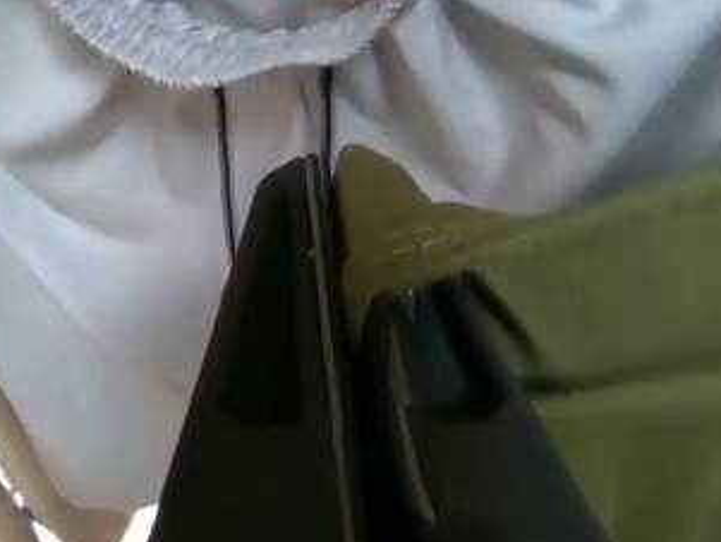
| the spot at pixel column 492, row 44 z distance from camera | 25.1 cm |
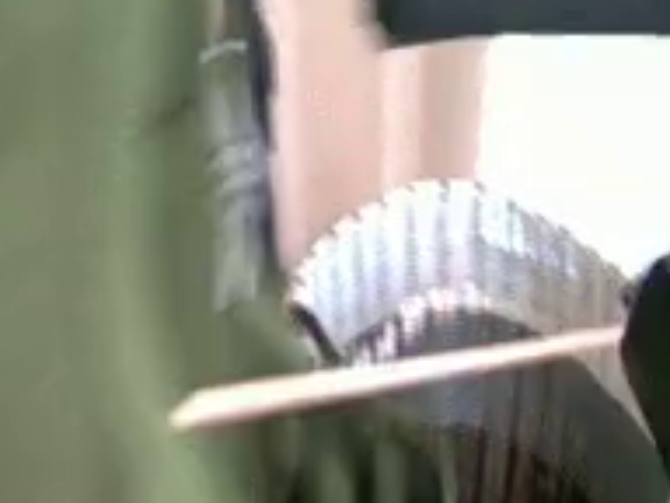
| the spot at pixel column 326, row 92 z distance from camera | 113.6 cm |
